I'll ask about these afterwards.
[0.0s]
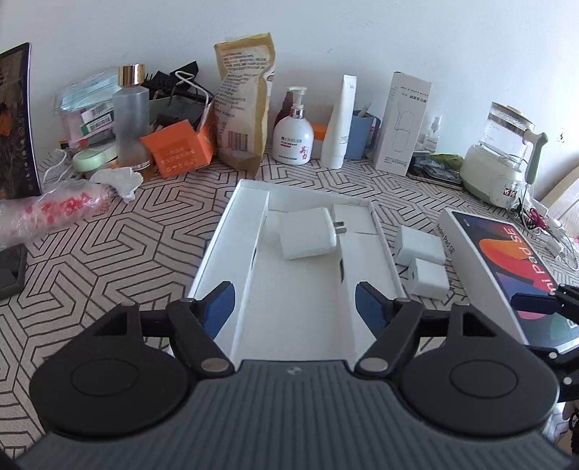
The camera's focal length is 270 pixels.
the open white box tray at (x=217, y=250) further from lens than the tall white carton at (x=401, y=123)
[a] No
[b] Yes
[a]
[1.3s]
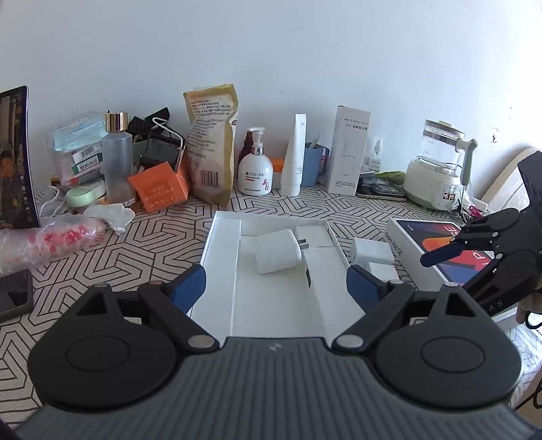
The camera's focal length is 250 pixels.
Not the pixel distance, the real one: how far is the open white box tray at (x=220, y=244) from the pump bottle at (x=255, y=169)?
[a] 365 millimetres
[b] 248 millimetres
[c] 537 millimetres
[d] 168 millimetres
[b]
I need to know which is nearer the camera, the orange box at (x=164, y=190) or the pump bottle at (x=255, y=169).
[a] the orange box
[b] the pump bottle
[a]
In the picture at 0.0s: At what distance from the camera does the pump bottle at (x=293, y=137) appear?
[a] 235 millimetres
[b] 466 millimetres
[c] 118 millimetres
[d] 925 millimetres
[b]
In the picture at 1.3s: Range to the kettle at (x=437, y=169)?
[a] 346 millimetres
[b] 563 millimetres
[b]
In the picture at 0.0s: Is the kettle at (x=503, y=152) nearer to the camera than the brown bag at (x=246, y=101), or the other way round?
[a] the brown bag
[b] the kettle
[a]
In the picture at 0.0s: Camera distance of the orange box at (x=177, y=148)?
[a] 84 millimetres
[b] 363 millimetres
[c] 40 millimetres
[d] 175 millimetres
[b]
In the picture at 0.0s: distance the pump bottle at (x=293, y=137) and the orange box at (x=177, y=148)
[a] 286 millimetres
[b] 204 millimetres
[b]
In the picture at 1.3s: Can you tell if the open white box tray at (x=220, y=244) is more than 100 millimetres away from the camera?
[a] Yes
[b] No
[a]
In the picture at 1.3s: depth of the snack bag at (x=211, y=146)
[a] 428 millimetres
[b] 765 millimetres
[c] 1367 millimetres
[a]
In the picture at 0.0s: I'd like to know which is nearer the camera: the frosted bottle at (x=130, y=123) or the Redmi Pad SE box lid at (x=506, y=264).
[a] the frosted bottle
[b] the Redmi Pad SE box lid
[b]
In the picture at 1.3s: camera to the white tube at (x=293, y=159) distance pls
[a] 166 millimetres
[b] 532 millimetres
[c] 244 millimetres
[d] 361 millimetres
[b]
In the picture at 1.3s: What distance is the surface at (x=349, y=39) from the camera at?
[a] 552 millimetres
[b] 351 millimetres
[a]
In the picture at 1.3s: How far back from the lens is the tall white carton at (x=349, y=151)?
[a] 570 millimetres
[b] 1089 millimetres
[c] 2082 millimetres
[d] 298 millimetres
[a]
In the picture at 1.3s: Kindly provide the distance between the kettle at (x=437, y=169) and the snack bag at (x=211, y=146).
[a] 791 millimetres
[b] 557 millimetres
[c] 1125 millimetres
[b]
